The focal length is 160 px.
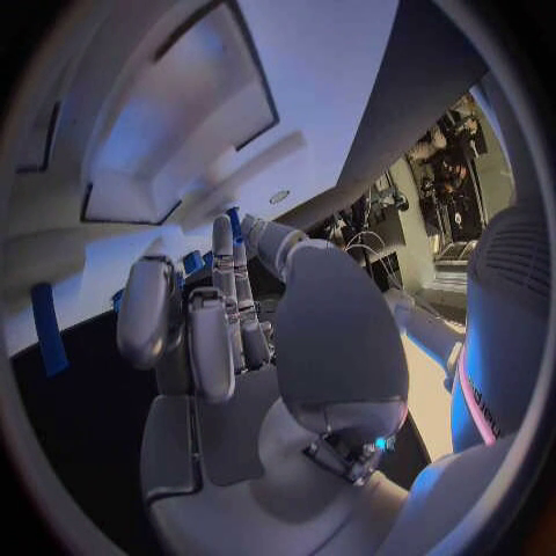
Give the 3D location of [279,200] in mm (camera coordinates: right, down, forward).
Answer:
(6, -67, 161)

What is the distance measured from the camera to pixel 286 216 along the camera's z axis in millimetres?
272

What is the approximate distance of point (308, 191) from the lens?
0.187m

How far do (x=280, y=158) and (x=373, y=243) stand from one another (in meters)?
1.480

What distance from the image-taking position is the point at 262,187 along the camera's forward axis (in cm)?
11.3

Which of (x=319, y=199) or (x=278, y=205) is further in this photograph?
(x=319, y=199)

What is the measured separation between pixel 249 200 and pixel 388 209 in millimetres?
1551

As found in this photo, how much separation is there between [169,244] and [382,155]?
0.953 ft

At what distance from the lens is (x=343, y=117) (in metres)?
0.075

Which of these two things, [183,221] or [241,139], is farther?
[183,221]

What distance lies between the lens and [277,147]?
0.272 ft

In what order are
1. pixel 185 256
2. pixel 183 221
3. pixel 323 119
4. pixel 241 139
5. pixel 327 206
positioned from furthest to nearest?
pixel 327 206
pixel 185 256
pixel 183 221
pixel 323 119
pixel 241 139

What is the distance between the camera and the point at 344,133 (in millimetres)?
93

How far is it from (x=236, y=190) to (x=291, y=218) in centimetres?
21.9

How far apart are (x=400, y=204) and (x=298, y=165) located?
5.037ft

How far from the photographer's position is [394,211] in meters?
1.120

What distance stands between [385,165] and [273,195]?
0.789 ft

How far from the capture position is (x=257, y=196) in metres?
0.124

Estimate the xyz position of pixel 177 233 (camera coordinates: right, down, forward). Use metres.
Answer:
(-0.083, -0.030, 0.116)

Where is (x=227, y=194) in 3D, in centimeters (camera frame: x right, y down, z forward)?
(-3.2, -4.6, 9.9)

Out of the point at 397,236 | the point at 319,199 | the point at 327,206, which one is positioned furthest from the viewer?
the point at 397,236

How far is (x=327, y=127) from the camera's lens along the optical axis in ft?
0.266

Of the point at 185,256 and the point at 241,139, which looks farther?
the point at 185,256
